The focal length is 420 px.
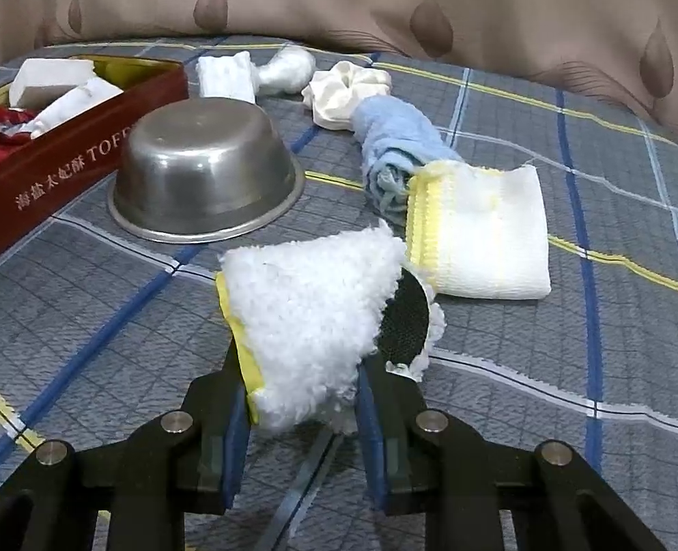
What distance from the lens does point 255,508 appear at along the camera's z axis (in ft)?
0.395

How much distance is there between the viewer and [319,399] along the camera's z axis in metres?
0.104

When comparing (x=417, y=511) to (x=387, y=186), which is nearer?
(x=417, y=511)

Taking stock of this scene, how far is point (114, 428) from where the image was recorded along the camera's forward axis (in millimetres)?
132

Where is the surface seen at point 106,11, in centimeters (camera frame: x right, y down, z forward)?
(-37.0, -42.1, 50.4)

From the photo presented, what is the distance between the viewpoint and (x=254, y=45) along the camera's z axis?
17.45 inches

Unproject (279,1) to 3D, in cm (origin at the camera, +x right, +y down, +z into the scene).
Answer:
(-6.7, -33.1, 42.9)

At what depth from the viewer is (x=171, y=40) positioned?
0.489 m

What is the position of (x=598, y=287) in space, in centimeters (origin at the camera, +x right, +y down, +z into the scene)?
(14.8, 1.0, 20.8)

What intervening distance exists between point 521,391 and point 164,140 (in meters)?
0.216

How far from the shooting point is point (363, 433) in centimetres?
9.0

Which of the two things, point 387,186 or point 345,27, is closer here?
point 387,186

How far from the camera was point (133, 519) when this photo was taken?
0.054 meters

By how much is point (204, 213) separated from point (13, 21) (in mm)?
732

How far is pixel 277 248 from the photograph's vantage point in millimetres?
121

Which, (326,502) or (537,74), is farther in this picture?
(537,74)

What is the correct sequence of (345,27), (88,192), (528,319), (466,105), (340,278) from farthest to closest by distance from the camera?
1. (345,27)
2. (466,105)
3. (88,192)
4. (528,319)
5. (340,278)

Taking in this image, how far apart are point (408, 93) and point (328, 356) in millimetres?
340

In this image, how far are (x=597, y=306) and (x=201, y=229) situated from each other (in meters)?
0.219

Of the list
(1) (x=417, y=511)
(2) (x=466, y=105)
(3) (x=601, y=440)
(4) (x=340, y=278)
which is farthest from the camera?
(2) (x=466, y=105)

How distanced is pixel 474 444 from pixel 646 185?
35.0 cm

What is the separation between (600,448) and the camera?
13.8 cm

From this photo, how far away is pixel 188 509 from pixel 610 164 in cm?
39.2
